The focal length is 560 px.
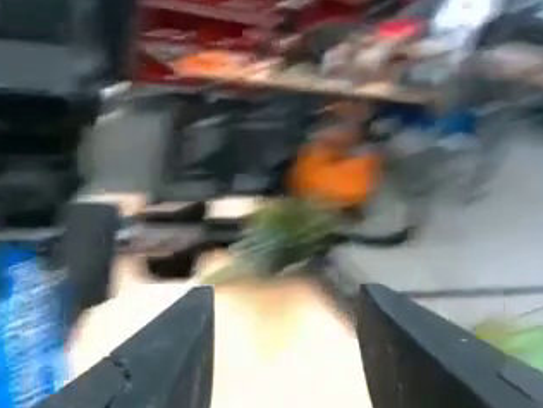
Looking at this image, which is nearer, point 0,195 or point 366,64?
point 0,195

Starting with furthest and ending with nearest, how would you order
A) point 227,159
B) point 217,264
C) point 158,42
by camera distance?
point 158,42, point 227,159, point 217,264

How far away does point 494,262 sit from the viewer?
3.20 meters

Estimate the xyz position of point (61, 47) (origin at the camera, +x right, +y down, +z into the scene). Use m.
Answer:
(-0.098, -0.073, 0.252)

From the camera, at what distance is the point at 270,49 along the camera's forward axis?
371.4cm

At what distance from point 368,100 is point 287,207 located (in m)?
3.16

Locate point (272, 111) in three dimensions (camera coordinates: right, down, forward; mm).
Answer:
(-4, -554, 3353)

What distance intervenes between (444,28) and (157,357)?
3.94 metres

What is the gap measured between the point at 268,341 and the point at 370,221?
2.76m

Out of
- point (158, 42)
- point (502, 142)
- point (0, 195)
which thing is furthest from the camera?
point (502, 142)

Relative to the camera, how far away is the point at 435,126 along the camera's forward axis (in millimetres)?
3840

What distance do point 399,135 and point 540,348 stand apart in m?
3.70

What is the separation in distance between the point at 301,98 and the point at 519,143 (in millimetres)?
2608

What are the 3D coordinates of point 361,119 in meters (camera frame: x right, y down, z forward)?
(0.606, -0.576, 3.878)

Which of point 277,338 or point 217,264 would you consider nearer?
point 277,338

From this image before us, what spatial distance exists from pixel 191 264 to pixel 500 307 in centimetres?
270.2

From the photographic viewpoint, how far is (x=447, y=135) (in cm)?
388.7

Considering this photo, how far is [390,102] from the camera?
153.22 inches

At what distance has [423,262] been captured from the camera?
299.9cm

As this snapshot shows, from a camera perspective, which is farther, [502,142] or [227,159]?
[502,142]

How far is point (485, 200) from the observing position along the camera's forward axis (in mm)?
4288

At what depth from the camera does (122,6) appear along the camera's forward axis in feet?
11.77

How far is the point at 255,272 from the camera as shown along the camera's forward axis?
71.9cm
